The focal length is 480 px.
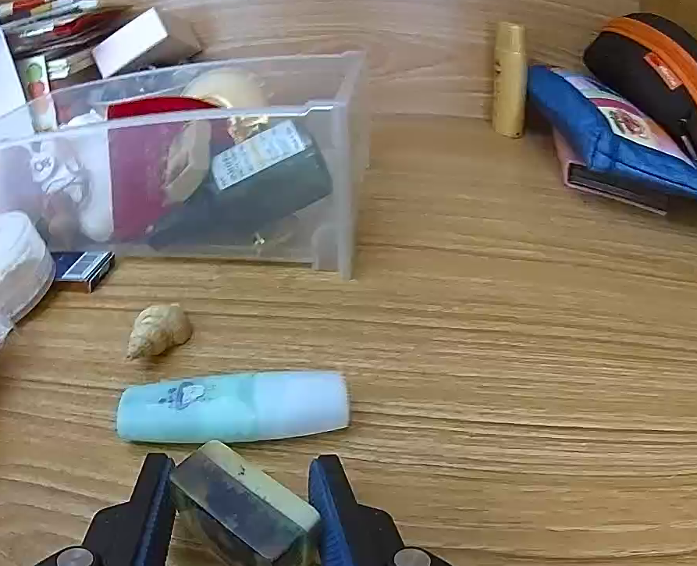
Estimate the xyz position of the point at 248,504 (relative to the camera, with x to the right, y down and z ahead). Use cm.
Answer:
(-2.0, 4.8, 9.4)

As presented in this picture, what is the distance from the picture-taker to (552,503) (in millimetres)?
124

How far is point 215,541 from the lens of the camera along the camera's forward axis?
0.098 meters

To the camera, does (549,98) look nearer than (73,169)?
No

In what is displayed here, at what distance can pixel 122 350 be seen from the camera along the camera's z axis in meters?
0.173

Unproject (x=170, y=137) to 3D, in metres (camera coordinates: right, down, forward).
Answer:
(-0.070, -0.063, 0.184)

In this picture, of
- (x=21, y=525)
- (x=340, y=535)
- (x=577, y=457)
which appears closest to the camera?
(x=340, y=535)

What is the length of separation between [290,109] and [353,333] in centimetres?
8.8

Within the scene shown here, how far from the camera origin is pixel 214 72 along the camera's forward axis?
286 mm

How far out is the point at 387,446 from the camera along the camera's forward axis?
14.1 centimetres

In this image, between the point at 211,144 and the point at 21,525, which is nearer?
the point at 21,525

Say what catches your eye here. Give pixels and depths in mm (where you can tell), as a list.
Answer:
- dark bottle (247, 184): 197 mm
- greenish translucent block (247, 520): 92 mm
- clear bin (325, 208)

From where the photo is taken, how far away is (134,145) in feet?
0.615

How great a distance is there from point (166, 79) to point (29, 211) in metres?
0.158

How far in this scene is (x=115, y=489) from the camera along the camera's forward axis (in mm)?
121

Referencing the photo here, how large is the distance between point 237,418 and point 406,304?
0.093m

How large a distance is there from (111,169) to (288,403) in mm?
138

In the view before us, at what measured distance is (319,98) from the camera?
32.0 centimetres
